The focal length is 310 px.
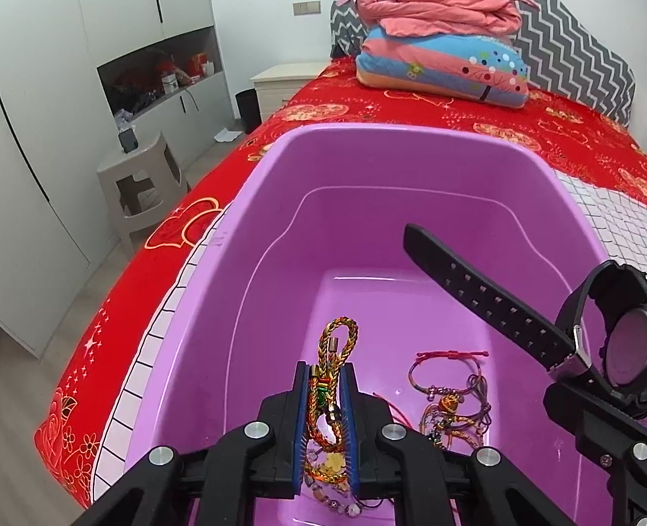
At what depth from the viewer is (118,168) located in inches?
37.55

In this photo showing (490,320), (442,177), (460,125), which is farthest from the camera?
(460,125)

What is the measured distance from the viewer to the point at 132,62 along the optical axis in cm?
134.1

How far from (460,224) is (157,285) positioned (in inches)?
16.07

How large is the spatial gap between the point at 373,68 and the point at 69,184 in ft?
4.303

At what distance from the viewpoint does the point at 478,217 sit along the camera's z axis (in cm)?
30.1

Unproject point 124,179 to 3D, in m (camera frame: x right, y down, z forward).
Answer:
(-0.935, -0.418, 1.204)

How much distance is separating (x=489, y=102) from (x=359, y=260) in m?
0.968

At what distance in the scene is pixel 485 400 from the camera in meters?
0.258

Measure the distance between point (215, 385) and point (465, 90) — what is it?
1.135 metres

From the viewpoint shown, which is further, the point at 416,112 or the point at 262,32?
the point at 262,32

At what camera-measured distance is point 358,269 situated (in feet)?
1.244

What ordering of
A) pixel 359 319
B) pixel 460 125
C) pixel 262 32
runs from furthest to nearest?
pixel 262 32 > pixel 460 125 > pixel 359 319

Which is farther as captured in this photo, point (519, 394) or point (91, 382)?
point (91, 382)

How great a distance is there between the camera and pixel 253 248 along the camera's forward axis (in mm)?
205

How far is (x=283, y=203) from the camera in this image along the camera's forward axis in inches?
10.12

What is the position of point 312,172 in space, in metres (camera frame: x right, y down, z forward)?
(-0.011, -0.089, 0.295)

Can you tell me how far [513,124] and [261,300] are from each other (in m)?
1.014

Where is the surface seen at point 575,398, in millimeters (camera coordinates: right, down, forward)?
(89, 44, 73)

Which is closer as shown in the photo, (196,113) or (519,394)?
(519,394)

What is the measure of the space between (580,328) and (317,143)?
26.1 centimetres

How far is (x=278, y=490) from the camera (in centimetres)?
6.1

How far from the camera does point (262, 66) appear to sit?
1815mm
